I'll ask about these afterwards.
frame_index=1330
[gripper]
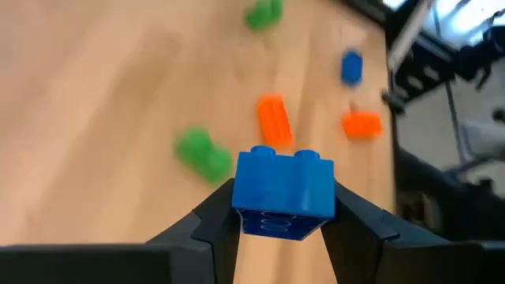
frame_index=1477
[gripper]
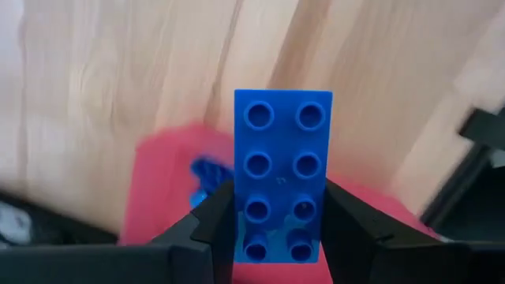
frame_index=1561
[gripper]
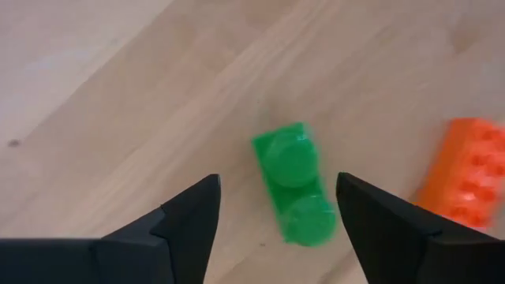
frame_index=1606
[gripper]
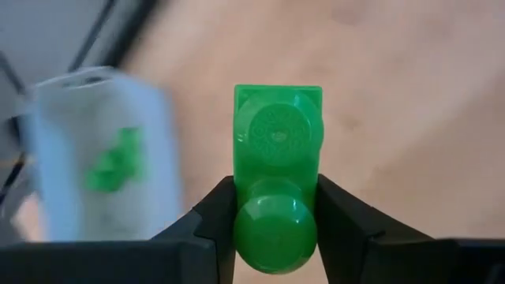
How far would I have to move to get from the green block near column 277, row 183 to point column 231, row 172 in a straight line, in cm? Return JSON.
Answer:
{"estimate_cm": 19.5}
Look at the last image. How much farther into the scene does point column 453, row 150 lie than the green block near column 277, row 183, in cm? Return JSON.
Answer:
{"estimate_cm": 11.7}
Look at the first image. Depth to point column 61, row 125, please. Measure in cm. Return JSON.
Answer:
{"estimate_cm": 24.5}
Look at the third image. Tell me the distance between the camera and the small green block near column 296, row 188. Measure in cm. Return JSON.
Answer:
{"estimate_cm": 13.0}
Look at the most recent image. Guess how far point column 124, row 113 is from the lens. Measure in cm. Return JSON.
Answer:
{"estimate_cm": 32.9}
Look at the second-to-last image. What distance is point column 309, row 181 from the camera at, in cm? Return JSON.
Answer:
{"estimate_cm": 12.9}
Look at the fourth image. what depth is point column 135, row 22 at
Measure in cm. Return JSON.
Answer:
{"estimate_cm": 29.4}
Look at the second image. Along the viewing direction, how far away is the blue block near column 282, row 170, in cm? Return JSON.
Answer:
{"estimate_cm": 8.7}
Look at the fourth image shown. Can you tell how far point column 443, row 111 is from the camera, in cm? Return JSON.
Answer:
{"estimate_cm": 20.4}
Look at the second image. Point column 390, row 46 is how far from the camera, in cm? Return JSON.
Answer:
{"estimate_cm": 20.1}
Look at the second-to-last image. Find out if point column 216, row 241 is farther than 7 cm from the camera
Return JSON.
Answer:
{"estimate": true}
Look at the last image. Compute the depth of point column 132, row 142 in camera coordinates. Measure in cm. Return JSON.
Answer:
{"estimate_cm": 28.9}
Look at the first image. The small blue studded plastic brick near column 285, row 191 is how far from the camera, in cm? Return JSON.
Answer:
{"estimate_cm": 7.8}
